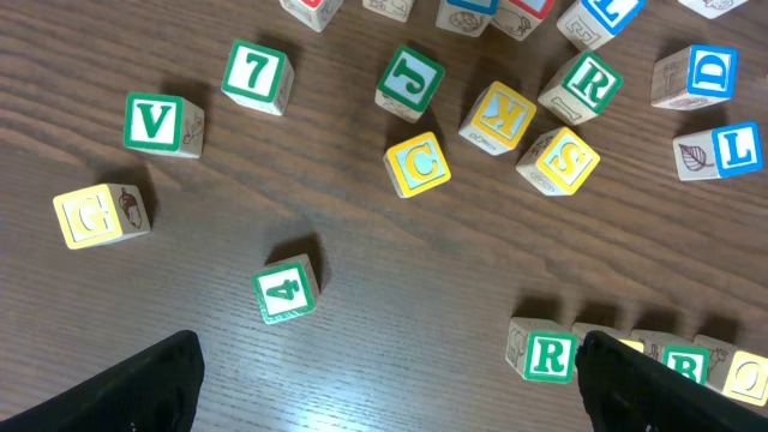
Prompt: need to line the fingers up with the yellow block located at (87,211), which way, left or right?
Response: left

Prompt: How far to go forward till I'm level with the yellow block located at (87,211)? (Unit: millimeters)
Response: 118 millimetres

